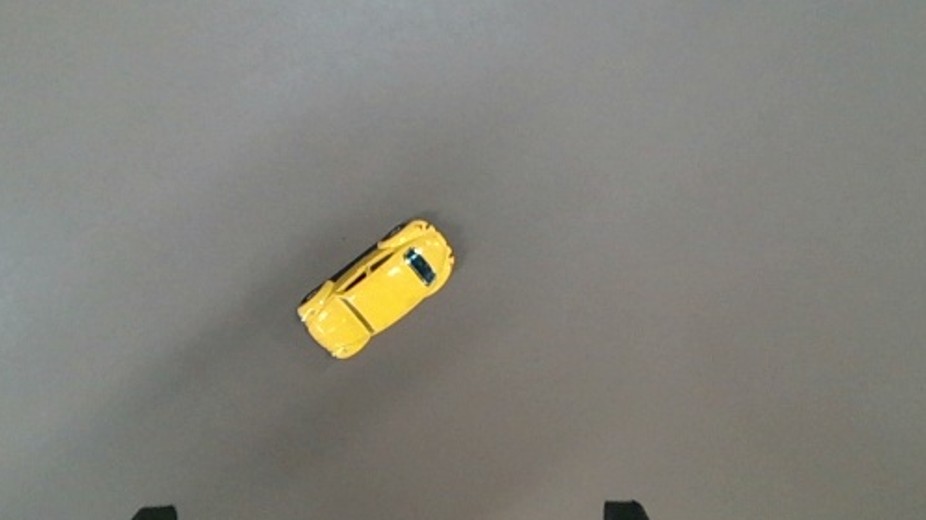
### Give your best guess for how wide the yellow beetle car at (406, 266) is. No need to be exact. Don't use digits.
forty-seven millimetres

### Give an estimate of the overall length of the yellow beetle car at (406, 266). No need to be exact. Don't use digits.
one hundred six millimetres

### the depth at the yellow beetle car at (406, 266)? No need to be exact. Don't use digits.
four hundred fifty-four millimetres

